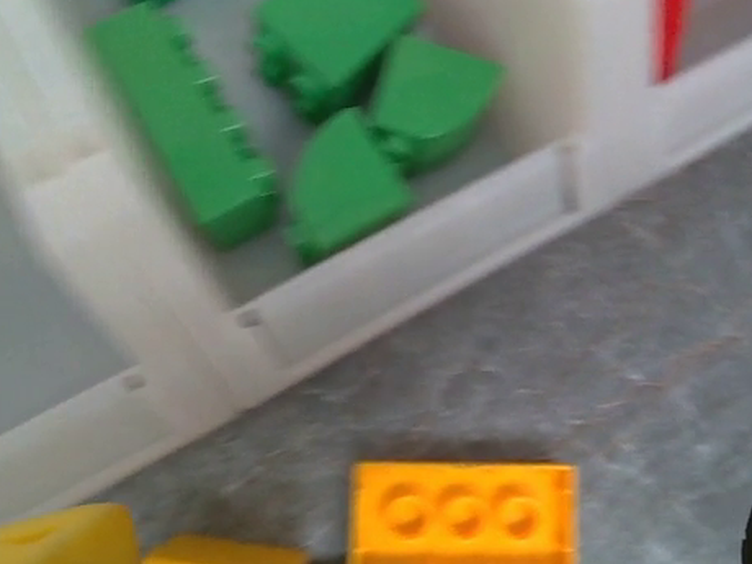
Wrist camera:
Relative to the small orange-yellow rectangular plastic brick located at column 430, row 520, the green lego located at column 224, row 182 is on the left in the image.
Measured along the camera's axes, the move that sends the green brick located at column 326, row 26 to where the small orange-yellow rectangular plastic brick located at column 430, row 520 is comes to 2.9 centimetres right, 13.8 centimetres down and 0.3 centimetres forward.
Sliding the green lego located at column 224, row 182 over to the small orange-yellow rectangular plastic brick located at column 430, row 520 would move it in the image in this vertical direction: down.
